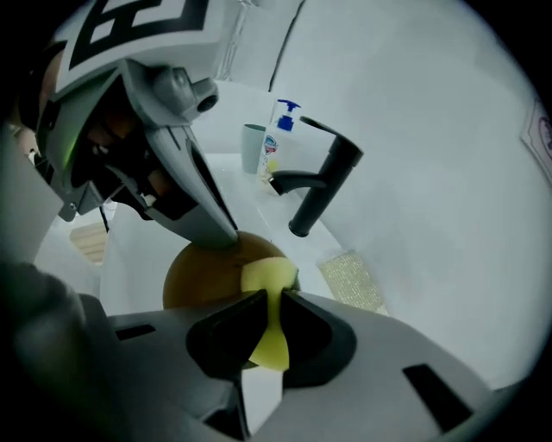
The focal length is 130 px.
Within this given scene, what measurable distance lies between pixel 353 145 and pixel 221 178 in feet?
0.99

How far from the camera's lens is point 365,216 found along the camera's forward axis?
226 mm

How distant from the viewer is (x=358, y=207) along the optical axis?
0.23 metres

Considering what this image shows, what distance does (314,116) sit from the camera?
0.893 ft

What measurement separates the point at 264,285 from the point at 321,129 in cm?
14.9

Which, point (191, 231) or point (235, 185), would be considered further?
point (235, 185)

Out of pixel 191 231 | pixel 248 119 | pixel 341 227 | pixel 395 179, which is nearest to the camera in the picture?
pixel 191 231

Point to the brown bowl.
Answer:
(203,271)

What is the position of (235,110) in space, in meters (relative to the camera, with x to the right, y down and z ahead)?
(-0.140, -0.379, 0.348)

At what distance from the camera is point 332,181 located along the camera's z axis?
0.553 feet

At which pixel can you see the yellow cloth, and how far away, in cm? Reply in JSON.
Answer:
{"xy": [269, 279], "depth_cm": 11.3}

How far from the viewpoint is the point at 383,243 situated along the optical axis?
20.0cm

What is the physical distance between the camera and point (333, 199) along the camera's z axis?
280 mm

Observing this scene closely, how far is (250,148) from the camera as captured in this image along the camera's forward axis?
0.30 m

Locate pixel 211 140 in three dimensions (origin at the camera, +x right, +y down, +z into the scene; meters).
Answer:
(-0.225, -0.285, 0.375)

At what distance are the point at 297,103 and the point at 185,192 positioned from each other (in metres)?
0.43

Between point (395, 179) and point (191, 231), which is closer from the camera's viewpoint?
point (191, 231)

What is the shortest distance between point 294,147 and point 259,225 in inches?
6.86

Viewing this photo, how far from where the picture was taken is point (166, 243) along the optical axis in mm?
166
